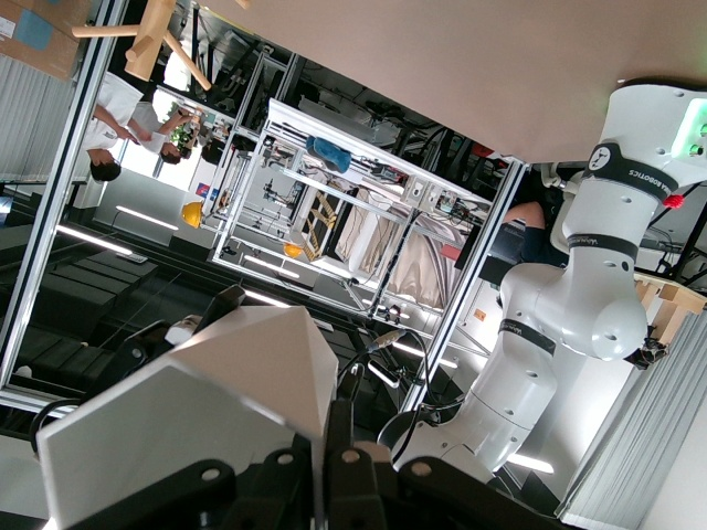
**Question:** Give a pixel on a rack, and its distance along the optical axis in centimetres.
**Answer:** (149, 38), 46 centimetres

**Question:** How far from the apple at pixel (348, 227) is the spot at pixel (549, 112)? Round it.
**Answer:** not in view

